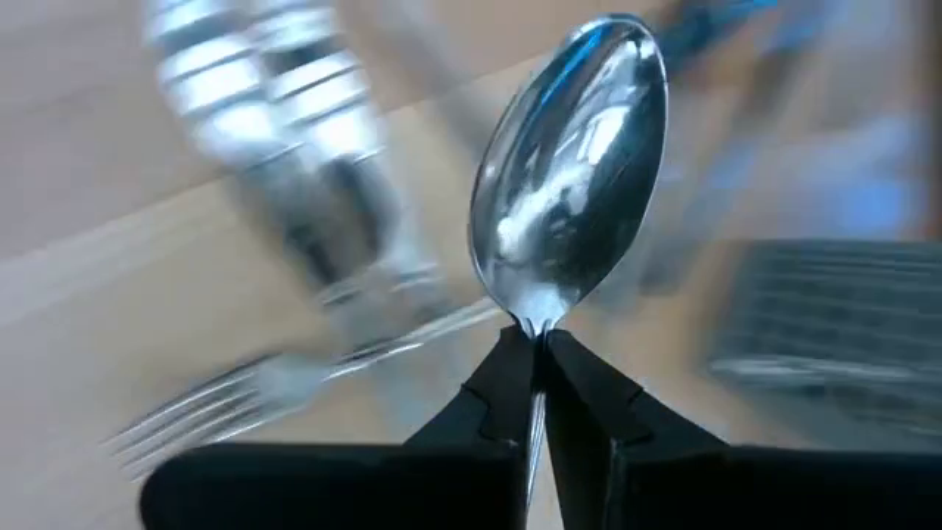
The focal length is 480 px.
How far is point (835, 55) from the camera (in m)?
0.304
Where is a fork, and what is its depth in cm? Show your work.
Pixel: (267, 389)
Edges: (291, 352), (311, 399)
Apparent span = sqrt((311 - 291)^2 + (399 - 352)^2) = 51 px
True span: about 1.8 cm
Distance = focal length * true span / apparent span = 480 * 1.8 / 51 = 16.9 cm
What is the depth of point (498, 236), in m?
0.101
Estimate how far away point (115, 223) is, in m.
0.132
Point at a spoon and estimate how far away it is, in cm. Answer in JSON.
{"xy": [570, 164], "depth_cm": 10.1}
